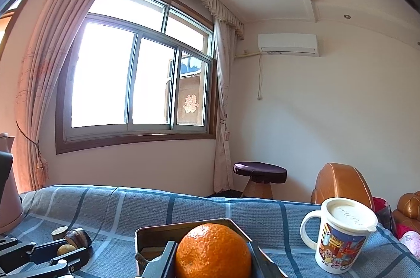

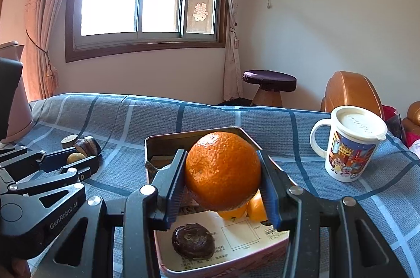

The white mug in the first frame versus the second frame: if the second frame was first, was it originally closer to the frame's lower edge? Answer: No
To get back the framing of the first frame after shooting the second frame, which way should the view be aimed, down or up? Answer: Up
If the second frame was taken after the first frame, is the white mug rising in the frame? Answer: Yes
